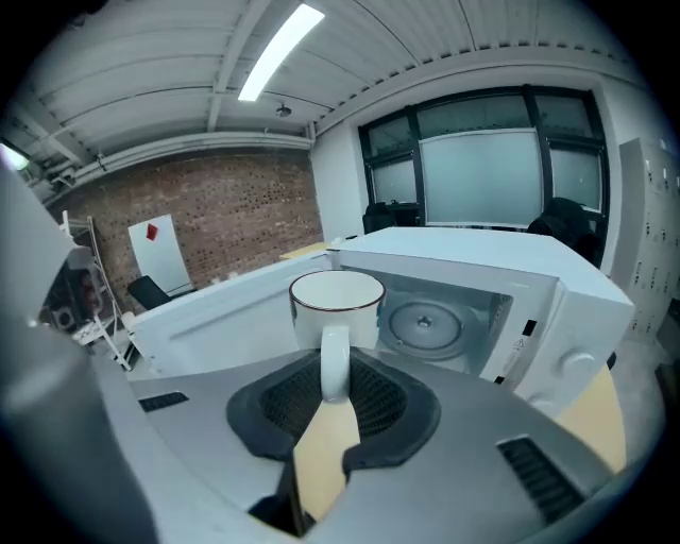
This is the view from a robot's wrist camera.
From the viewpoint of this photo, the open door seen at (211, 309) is 0.20 m away.
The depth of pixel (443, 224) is 2.16 m.
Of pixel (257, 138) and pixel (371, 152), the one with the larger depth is pixel (371, 152).
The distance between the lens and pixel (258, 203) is 2.56 m.
